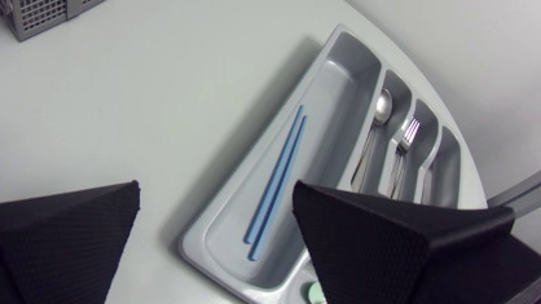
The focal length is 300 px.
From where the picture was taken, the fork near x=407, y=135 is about 40.4 centimeters away.
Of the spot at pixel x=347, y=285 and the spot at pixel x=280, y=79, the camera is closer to the spot at pixel x=347, y=285.
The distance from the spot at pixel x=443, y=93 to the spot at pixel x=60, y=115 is 76.7 centimeters.
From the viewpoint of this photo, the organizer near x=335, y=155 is 31.7 centimeters away.
